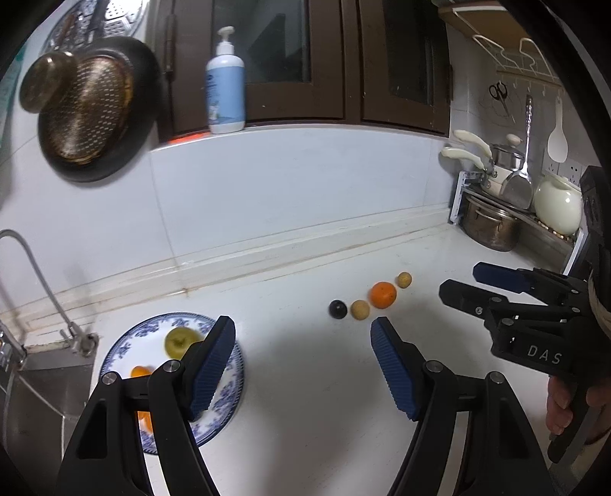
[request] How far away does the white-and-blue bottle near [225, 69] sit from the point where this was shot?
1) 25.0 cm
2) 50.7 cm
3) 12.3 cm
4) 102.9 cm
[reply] 1
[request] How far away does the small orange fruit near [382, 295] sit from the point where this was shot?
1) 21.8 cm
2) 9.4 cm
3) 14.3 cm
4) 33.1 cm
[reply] 4
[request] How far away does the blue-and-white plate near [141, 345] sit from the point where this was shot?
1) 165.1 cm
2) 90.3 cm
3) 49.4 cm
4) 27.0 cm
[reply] 4
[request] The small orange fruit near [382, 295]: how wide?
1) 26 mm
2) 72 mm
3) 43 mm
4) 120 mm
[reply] 3
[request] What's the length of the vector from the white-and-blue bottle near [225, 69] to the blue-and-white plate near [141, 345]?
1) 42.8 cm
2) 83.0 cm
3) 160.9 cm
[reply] 1
